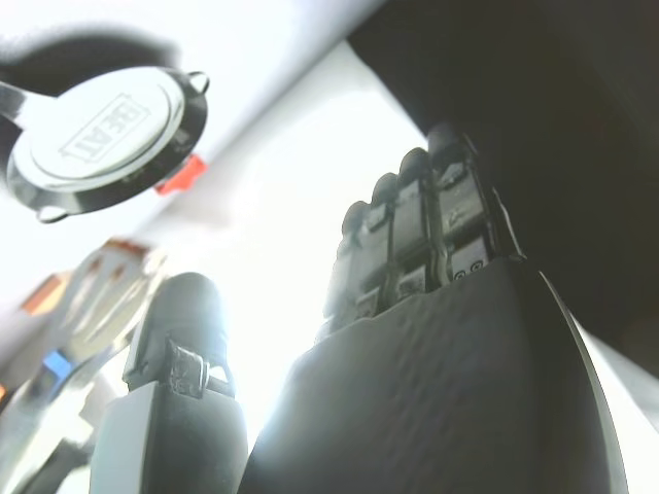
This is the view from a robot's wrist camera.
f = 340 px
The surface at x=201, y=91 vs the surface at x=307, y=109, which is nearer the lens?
The surface at x=201, y=91.
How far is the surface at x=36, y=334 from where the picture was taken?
19.6 in.
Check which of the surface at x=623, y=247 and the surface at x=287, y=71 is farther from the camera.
The surface at x=623, y=247.
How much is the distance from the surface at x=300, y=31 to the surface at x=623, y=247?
20.8 in.
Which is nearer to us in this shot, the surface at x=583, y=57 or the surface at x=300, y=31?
The surface at x=300, y=31.
